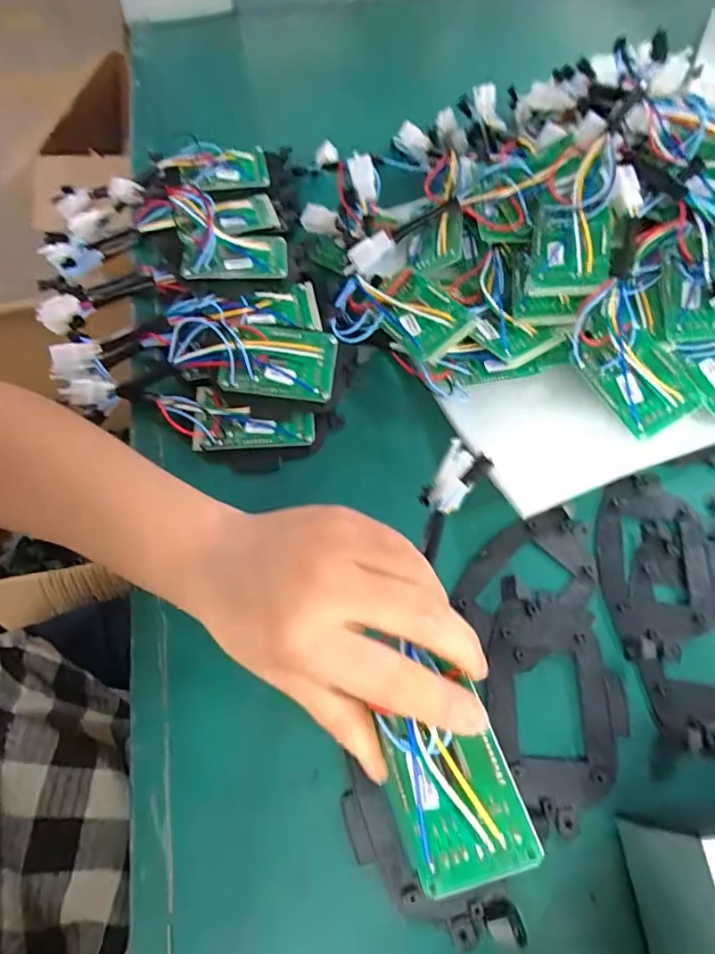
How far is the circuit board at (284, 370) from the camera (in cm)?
35.8
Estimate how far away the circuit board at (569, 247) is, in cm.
35.3
